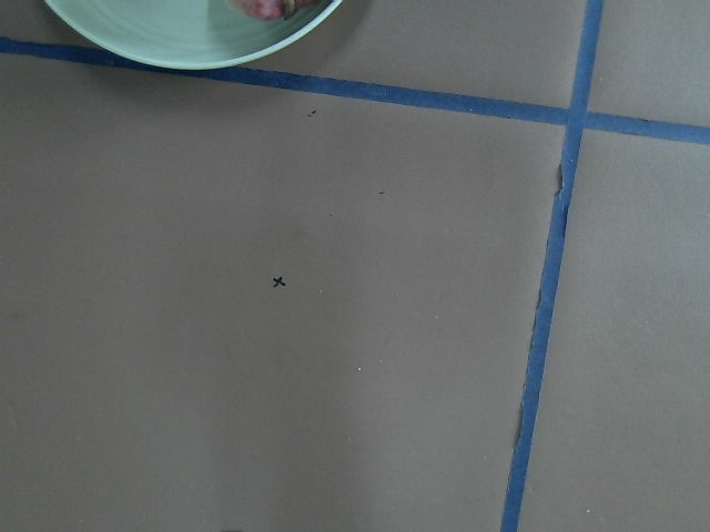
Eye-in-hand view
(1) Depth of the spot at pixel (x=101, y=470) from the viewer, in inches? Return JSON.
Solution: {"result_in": 13}
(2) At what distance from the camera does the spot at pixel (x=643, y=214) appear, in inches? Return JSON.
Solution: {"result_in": 12}
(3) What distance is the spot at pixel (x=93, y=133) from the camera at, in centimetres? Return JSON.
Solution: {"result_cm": 32}
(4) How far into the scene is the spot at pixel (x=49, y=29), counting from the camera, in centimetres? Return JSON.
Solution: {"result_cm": 32}
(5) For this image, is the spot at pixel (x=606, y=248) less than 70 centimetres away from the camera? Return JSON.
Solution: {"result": true}
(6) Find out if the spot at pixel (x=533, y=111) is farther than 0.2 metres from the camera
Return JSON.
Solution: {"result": true}
